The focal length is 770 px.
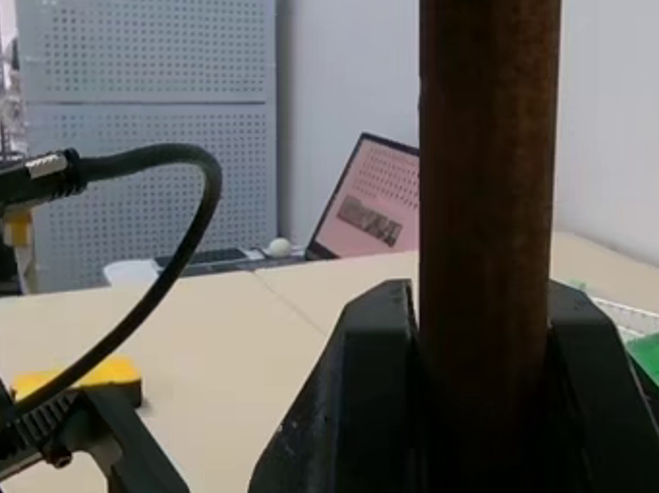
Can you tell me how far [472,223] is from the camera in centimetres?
6.5

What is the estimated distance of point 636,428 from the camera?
6.3 centimetres

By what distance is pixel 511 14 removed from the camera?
0.062 metres

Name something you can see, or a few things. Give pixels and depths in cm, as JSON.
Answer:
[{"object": "wooden pole", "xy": [491, 211], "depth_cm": 6.5}]

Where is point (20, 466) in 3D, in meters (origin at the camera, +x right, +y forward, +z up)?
(-0.081, 0.205, -0.058)

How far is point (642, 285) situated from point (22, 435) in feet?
2.105

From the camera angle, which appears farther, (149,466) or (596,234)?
(596,234)

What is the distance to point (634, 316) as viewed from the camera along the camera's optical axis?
0.581 metres

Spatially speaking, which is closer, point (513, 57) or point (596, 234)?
point (513, 57)

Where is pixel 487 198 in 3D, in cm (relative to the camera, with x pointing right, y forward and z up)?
(1.4, 6.5, 0.4)

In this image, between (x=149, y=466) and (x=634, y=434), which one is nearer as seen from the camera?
(x=634, y=434)

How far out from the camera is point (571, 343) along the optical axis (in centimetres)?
7.2

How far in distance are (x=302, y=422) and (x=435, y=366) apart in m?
0.013

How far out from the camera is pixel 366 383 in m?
0.067

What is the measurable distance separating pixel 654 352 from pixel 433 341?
402 millimetres

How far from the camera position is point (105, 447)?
18.7 centimetres

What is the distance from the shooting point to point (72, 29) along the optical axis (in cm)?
119.2
